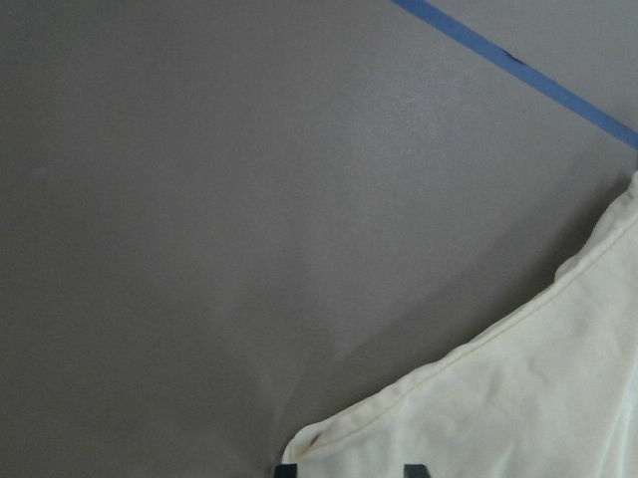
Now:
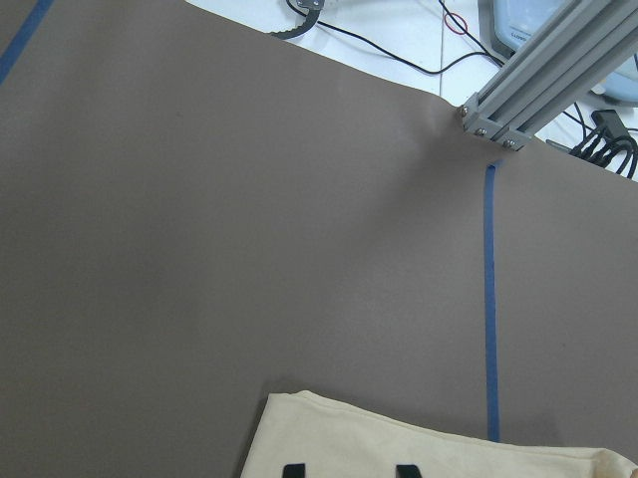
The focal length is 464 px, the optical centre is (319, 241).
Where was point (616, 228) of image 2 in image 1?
out of view
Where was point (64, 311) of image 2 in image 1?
out of view
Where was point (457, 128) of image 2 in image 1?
out of view
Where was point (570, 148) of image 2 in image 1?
out of view
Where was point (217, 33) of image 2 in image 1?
out of view
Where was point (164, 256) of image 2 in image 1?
out of view
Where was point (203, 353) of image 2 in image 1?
out of view
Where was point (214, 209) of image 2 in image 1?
out of view
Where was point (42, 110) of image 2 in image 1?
out of view
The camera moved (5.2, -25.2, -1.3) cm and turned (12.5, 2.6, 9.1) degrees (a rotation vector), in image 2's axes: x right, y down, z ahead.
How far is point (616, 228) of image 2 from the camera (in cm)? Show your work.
Match in image 1: out of view, so can't triangulate
Depth ~ 47.2 cm
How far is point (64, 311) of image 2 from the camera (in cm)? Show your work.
Match in image 1: out of view, so can't triangulate
Depth ~ 27.3 cm
